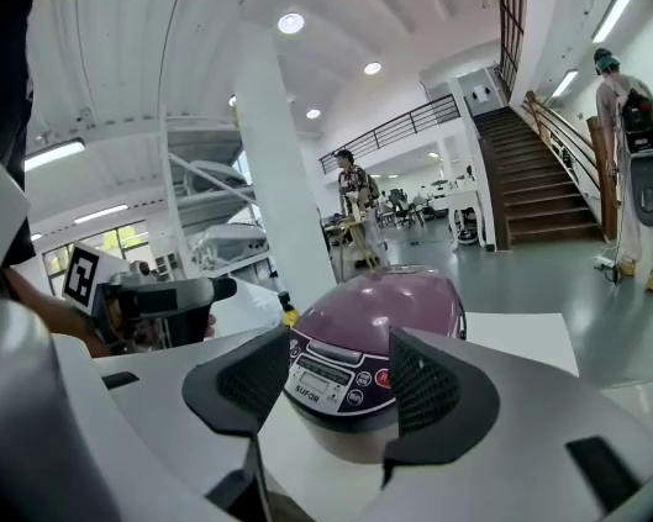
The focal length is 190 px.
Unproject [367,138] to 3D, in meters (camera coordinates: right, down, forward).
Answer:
(1.504, -4.527, 5.935)

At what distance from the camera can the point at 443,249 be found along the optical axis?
239.2cm

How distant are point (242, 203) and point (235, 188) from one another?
15.95 inches

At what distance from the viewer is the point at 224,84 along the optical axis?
46.09 inches

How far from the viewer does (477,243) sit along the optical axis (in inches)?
83.97

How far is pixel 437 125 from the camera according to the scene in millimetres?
4249

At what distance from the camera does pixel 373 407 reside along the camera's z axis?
0.15 m

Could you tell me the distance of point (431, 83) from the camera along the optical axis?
13.405ft

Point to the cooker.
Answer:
[382,343]

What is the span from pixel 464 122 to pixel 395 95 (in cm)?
544.8

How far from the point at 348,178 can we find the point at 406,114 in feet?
17.00

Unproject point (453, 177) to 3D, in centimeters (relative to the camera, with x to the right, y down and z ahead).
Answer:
(392.2, -250.6, 464.8)

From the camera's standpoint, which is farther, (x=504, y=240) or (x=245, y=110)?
(x=504, y=240)

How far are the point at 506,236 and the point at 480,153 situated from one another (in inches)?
38.33

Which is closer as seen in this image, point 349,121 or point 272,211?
point 272,211

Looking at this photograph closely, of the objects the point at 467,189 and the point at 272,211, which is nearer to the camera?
the point at 272,211

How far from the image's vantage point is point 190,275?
0.82 meters

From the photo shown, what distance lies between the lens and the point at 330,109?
627.6 centimetres
